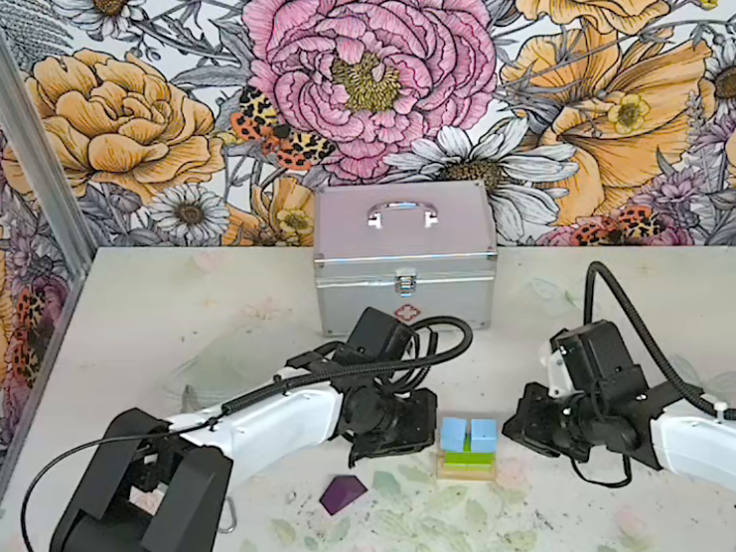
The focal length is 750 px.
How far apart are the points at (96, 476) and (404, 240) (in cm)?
58.3
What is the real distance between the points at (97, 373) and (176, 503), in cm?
64.1
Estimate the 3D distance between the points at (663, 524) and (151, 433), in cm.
67.1
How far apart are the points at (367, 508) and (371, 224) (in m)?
0.38
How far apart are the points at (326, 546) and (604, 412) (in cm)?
38.8
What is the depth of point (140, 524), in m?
0.51
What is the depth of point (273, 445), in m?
0.60
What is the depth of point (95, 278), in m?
1.17
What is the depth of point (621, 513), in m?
0.95
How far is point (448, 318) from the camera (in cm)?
85.0
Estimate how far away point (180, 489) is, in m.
0.50
